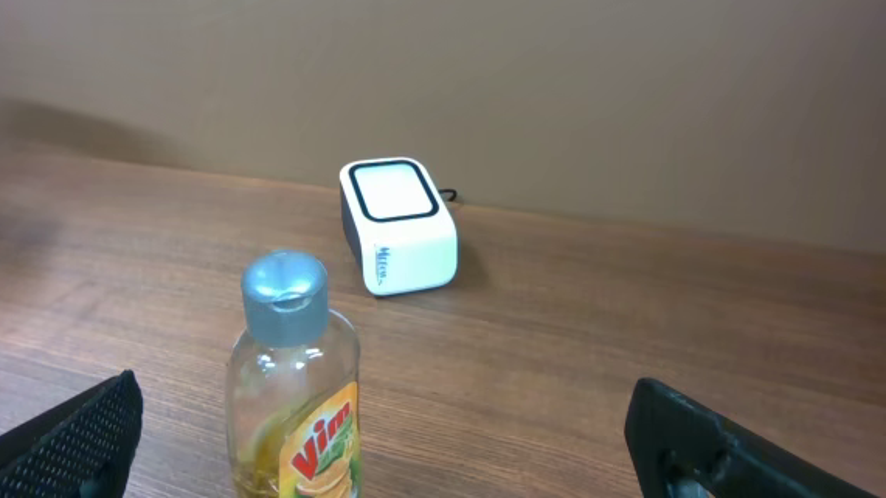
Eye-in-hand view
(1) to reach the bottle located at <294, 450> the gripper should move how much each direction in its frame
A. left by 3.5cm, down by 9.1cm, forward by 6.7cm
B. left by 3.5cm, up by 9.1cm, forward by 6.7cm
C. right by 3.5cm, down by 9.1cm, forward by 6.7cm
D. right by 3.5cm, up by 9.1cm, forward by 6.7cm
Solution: A
